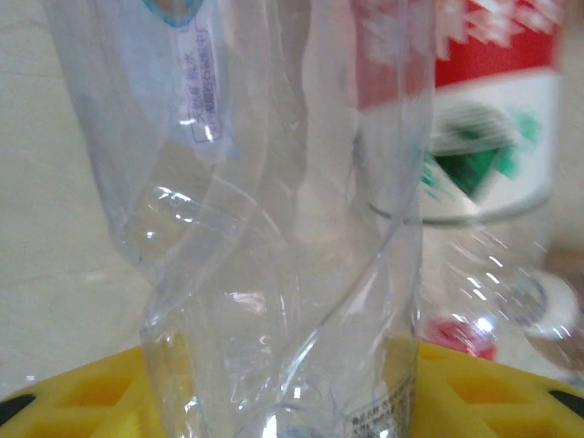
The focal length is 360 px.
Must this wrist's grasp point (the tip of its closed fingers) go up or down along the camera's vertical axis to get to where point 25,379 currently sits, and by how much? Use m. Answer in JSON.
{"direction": "down", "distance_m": 0.031}

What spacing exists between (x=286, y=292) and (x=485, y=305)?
0.380 ft

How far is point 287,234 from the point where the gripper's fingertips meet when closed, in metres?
0.071

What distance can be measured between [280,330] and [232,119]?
95 millimetres

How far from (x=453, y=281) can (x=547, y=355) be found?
66 mm

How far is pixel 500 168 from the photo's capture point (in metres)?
0.100

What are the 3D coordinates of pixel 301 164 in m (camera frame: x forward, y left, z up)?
(0.151, -0.006, 0.023)

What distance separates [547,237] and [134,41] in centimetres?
23.5

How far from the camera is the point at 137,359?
0.249 feet

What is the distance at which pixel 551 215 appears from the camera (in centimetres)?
20.4

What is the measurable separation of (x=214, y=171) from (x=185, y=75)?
3.6cm

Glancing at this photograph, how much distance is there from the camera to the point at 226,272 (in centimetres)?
15.5

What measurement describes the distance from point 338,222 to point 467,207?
2.55 inches

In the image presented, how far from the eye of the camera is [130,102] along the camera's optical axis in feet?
0.413

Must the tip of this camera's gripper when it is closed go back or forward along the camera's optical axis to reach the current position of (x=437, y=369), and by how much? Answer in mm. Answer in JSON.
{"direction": "back", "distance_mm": 23}

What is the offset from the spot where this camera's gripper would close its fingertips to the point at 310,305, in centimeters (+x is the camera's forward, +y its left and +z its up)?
(7.2, -1.0, -0.4)

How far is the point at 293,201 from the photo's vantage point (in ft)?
0.507

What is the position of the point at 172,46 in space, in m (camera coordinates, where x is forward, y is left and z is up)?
(0.123, 0.040, 0.060)

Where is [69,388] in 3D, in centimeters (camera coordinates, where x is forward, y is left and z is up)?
(6.6, 4.0, -3.1)

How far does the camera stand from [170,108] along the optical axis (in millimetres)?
130

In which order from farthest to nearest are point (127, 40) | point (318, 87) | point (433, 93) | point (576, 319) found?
point (576, 319) → point (318, 87) → point (127, 40) → point (433, 93)

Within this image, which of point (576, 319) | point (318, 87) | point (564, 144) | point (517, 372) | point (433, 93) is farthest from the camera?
point (564, 144)

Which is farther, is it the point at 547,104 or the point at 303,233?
the point at 303,233

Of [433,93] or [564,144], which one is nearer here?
[433,93]

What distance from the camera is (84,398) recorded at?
0.069 meters

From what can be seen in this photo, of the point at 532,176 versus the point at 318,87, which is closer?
the point at 532,176

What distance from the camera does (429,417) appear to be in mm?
65
